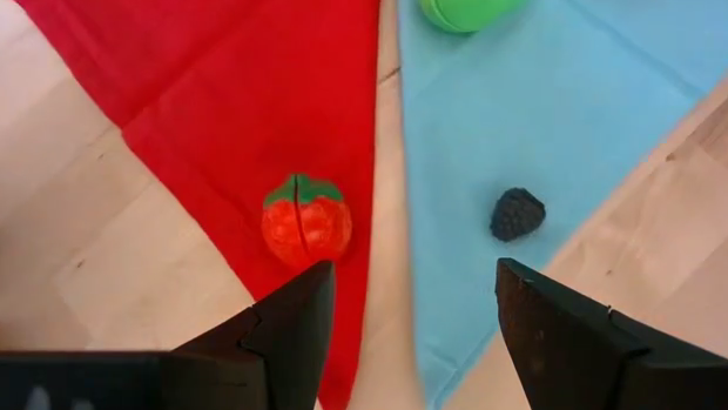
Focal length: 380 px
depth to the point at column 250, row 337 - 6.2 centimetres.
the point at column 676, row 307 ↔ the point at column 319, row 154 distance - 19.5 centimetres.
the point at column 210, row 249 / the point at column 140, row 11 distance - 14.6 centimetres.
